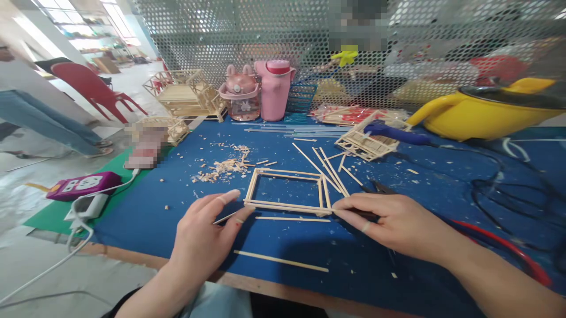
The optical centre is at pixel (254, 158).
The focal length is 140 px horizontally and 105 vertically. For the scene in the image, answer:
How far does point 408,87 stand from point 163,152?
33.48 inches

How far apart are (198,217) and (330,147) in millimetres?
356

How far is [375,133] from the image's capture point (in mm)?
303

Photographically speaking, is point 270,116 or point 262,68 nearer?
point 262,68

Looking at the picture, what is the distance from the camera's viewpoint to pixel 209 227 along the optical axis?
6.31 inches

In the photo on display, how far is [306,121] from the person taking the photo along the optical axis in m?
0.464

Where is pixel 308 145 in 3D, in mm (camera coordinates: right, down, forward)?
(146, -45, 375)

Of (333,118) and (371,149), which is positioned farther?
(333,118)

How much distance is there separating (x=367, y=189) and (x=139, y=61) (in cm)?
711.3

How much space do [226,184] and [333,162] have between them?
0.254 metres

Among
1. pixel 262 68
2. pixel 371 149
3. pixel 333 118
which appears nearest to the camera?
pixel 371 149

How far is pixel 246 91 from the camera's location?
38.7cm

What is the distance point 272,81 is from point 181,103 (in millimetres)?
329

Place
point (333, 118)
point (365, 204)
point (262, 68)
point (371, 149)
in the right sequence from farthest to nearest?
point (333, 118) > point (262, 68) > point (371, 149) > point (365, 204)

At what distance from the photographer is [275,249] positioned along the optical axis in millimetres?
203

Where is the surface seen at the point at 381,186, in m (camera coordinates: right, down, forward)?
(0.252, 0.076, 0.275)

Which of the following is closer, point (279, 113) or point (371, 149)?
point (371, 149)

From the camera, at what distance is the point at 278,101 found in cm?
40.5

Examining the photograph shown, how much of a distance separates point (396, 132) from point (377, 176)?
126 millimetres

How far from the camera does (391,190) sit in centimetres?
26.9

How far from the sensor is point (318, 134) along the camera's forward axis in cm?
41.1

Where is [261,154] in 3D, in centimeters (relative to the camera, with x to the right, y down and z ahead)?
(1.6, -0.9, 35.1)

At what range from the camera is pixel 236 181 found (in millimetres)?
295
